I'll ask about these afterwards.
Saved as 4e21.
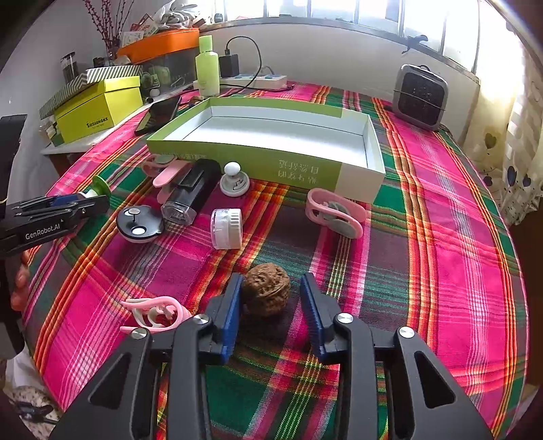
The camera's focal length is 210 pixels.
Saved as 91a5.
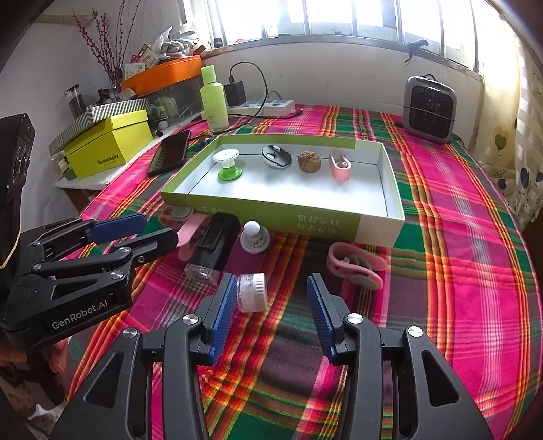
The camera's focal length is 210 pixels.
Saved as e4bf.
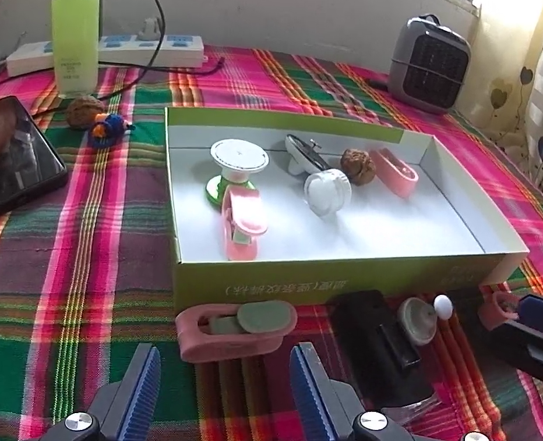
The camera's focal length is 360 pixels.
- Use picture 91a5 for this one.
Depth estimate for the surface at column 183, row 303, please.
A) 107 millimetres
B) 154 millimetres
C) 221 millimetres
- B
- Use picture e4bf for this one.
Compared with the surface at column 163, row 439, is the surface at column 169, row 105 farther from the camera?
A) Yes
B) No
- A
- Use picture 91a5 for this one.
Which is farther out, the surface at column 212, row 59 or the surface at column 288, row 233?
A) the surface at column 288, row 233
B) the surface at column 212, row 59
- B
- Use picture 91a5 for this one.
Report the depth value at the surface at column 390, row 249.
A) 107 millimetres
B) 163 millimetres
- B
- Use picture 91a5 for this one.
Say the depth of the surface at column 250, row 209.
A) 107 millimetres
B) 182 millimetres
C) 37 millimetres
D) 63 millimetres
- B
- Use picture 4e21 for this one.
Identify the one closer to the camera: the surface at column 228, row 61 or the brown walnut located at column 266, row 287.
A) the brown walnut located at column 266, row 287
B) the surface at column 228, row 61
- A
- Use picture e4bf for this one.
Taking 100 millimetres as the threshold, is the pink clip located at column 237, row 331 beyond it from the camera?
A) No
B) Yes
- B
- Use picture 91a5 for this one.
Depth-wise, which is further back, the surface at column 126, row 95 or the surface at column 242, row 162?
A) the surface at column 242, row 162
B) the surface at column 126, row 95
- B
